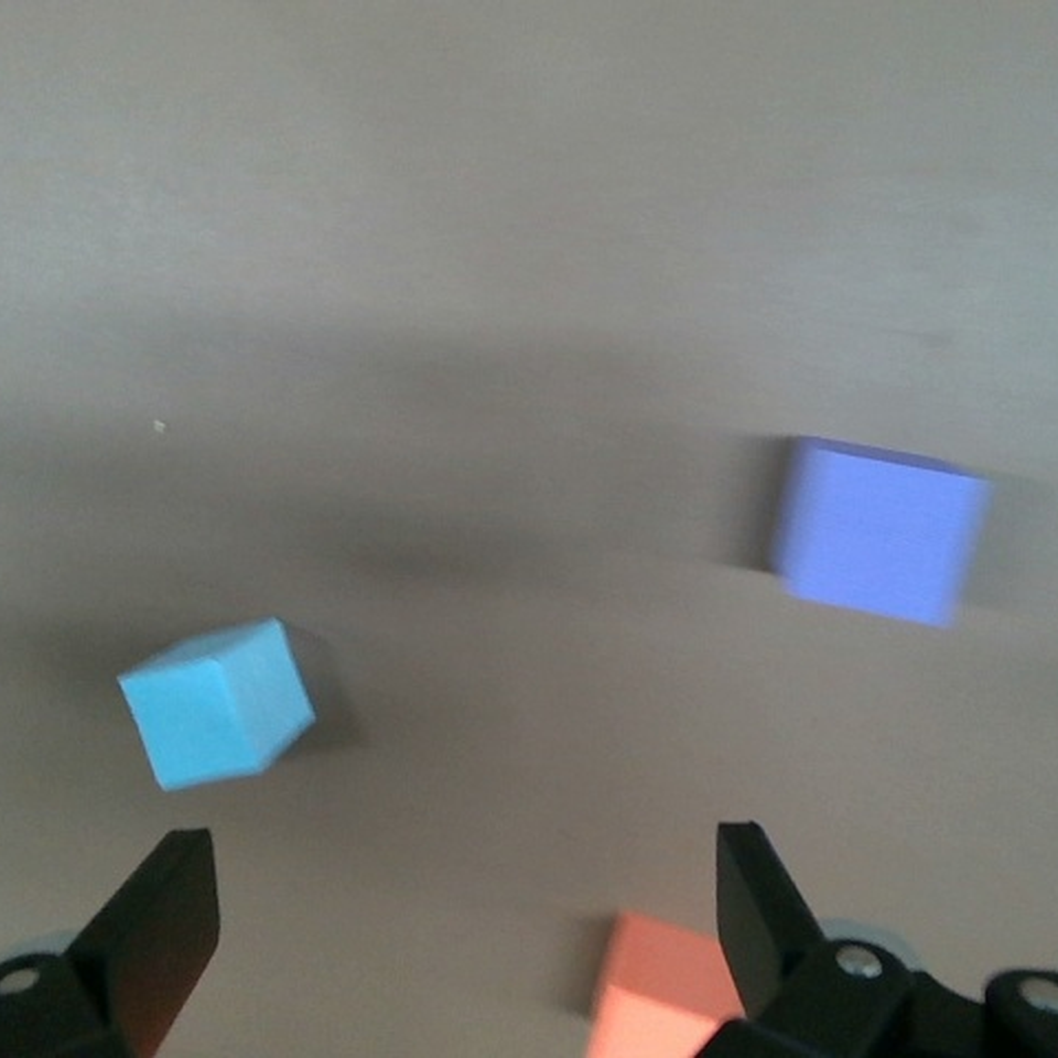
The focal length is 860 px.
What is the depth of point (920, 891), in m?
0.42
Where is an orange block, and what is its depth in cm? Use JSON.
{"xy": [671, 992], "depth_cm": 41.2}
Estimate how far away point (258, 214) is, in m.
0.41
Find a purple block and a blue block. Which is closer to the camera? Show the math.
Purple block: pixel (878, 530), depth ≈ 32.5 cm
Blue block: pixel (217, 704), depth ≈ 39.5 cm
Depths: 32.5 < 39.5
Closer to the camera: purple block
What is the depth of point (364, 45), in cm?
38.3
